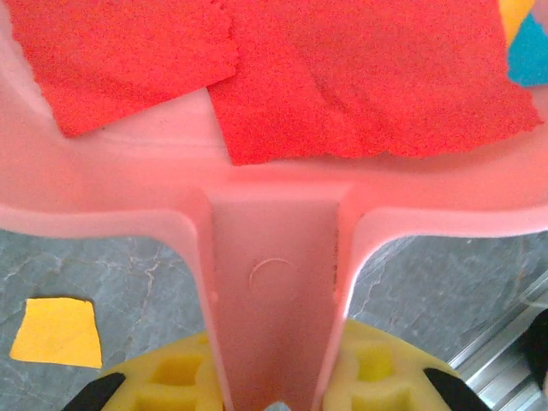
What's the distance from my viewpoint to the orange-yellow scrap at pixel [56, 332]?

Roughly 10.2 inches.

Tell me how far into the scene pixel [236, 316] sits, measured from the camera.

Roughly 2.5 inches.

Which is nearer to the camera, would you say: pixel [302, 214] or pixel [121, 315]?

Pixel [302, 214].

